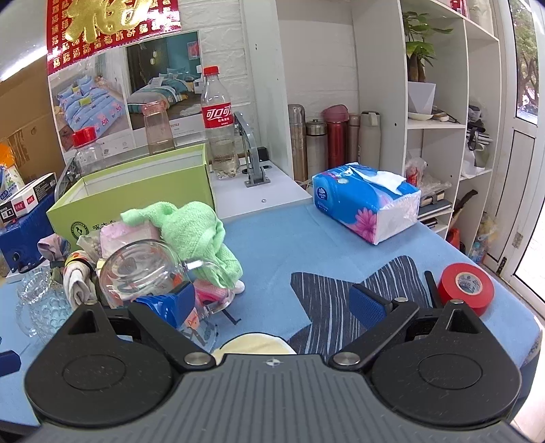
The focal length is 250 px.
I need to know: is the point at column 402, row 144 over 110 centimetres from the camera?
Nope
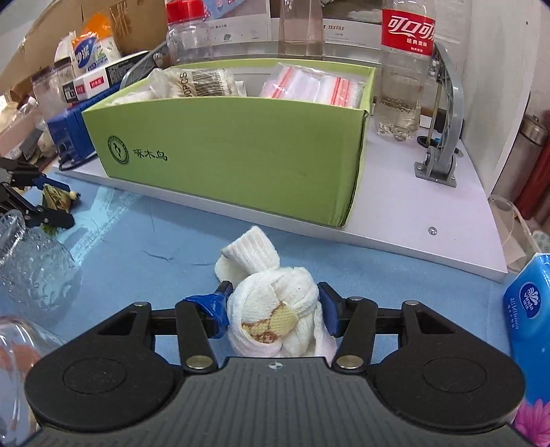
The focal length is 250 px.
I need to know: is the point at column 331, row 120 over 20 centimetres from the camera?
Nope
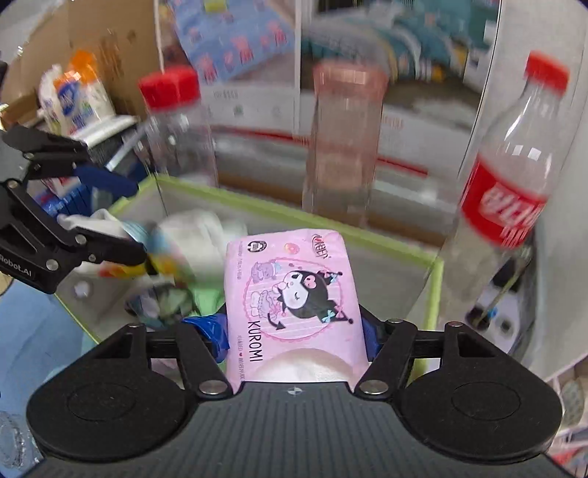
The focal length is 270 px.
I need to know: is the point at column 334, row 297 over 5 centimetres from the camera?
Yep
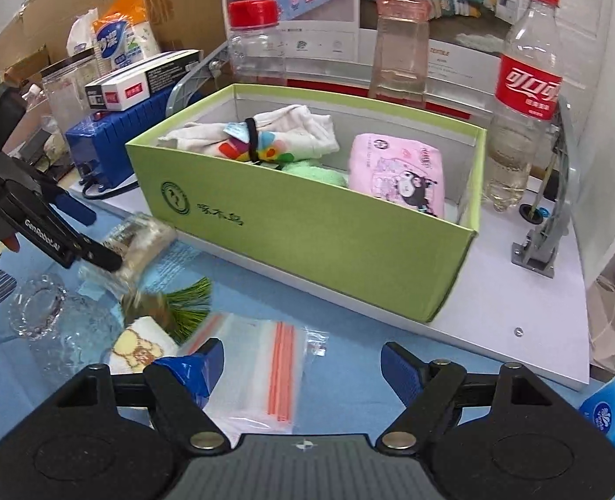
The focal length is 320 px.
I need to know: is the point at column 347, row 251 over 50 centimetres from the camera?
Nope
